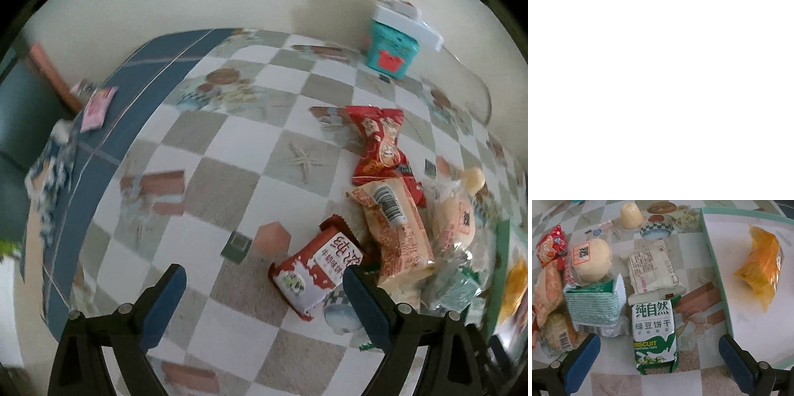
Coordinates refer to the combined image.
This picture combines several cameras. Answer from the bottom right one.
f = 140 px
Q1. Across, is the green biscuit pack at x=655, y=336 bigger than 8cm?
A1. No.

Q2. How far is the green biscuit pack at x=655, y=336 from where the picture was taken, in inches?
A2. 5.0in.

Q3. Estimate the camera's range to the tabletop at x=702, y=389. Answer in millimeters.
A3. 125mm.

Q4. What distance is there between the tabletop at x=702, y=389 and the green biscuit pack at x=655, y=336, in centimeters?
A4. 8.4cm.

